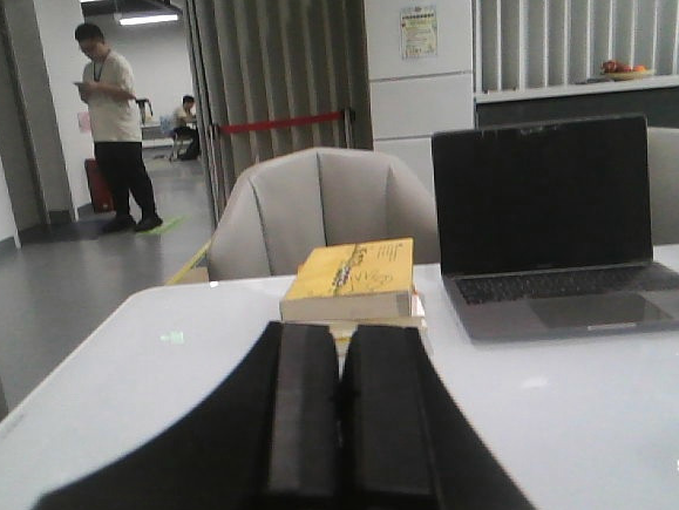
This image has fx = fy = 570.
closest to lens, the point at (101, 351) or the point at (411, 381):
the point at (411, 381)
more distant: the point at (483, 221) or the point at (311, 498):
the point at (483, 221)
the point at (101, 342) depth:
73.1 cm
d(the point at (305, 443), the point at (411, 381)):
2.3 cm
the point at (305, 443) distance to camera:
8.2 cm
